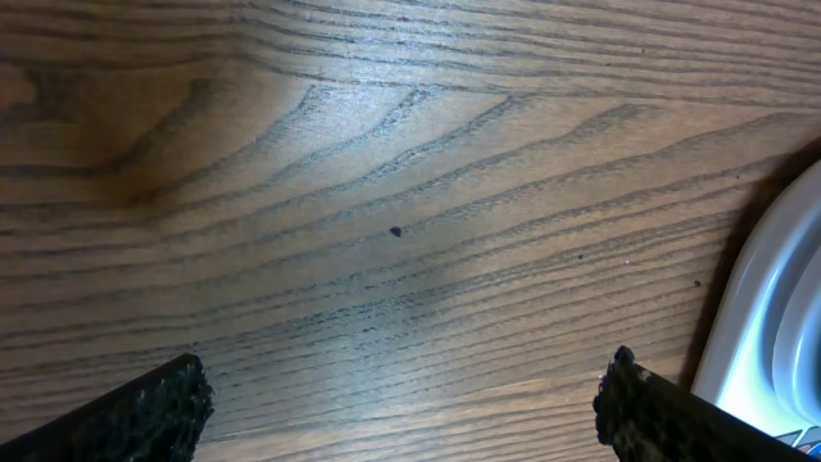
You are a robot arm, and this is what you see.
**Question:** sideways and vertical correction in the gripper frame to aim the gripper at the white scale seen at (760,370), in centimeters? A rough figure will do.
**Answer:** right: 17 centimeters / down: 8 centimeters

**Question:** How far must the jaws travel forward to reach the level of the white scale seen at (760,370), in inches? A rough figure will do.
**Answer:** 3 inches

